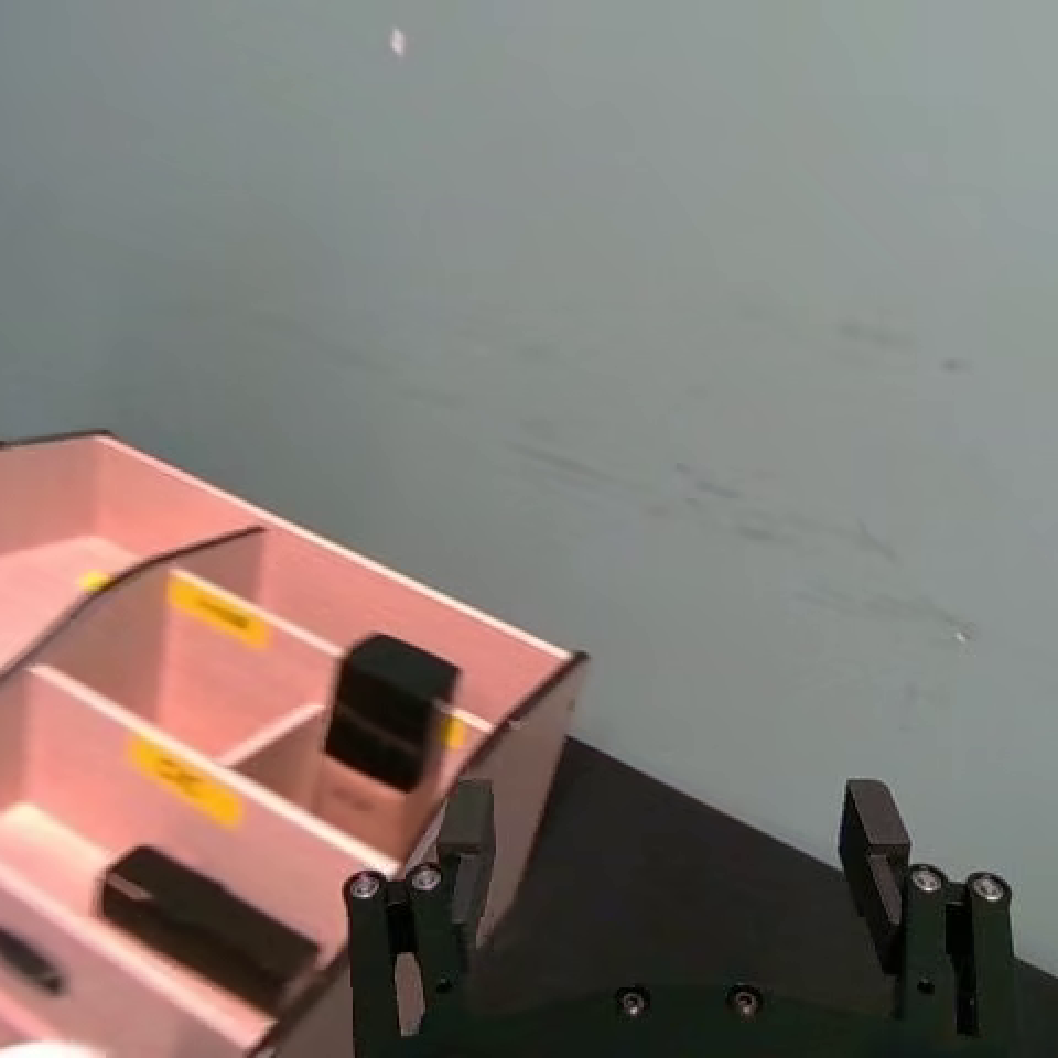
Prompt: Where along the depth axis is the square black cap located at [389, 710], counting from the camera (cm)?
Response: Depth: 29.3 centimetres.

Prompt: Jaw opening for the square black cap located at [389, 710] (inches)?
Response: Roughly 1.6 inches.

